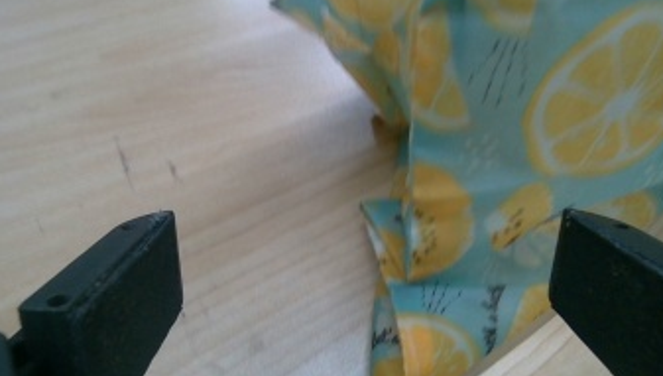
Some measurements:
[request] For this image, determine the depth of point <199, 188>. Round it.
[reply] About 8in.
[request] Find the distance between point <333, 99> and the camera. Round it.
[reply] About 10in.
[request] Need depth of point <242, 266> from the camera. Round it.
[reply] About 7in.
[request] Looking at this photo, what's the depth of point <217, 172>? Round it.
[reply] About 8in.
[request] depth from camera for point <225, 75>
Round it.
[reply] About 10in.
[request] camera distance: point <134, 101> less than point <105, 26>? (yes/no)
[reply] Yes.
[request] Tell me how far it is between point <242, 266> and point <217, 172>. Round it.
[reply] About 2in.
